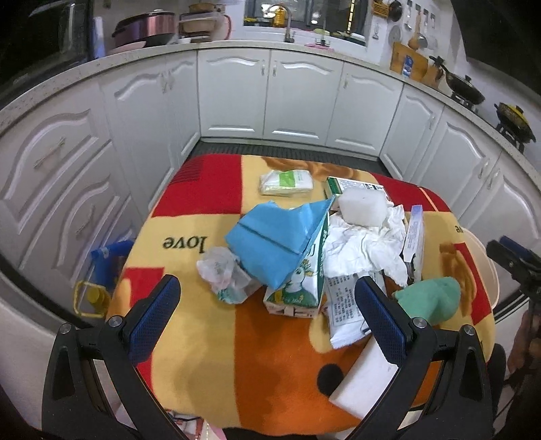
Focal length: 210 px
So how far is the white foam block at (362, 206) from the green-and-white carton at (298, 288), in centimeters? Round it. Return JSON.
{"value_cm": 13}

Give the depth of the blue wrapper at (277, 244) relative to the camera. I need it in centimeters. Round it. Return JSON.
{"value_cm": 18}

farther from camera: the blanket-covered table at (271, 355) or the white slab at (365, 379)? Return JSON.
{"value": "blanket-covered table"}

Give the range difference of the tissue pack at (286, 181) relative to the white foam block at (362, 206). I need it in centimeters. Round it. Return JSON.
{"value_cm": 7}

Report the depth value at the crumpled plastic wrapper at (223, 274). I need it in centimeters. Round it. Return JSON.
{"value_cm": 19}

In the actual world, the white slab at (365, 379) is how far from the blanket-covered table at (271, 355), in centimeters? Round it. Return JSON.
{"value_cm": 9}

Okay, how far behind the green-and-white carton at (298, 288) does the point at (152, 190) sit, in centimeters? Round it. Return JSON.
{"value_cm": 63}

